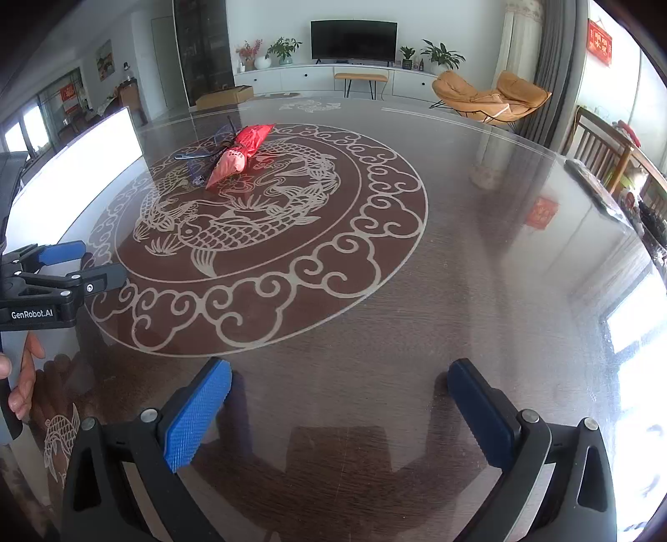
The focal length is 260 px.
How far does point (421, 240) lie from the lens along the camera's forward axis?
0.16m

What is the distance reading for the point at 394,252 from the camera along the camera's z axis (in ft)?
0.52

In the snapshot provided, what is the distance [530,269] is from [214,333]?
0.21 metres

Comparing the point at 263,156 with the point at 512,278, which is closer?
the point at 512,278

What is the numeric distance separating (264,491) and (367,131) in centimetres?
35.7

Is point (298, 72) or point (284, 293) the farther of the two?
point (298, 72)

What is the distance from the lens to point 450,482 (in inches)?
3.14

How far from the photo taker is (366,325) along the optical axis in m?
0.13

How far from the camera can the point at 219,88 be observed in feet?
7.24

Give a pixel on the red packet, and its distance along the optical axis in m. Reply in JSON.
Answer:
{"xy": [244, 151], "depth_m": 0.205}

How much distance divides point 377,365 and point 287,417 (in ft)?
0.16

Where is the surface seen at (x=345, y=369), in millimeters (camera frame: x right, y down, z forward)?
(4, 38, 114)

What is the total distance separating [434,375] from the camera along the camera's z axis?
0.11 m

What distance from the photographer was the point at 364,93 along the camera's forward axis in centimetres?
202.5

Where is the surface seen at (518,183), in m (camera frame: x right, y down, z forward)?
(0.212, -0.122, 0.229)

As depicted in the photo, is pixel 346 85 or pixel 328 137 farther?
pixel 346 85

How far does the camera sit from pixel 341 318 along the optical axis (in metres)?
0.13

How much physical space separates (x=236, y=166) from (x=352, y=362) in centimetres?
18.2
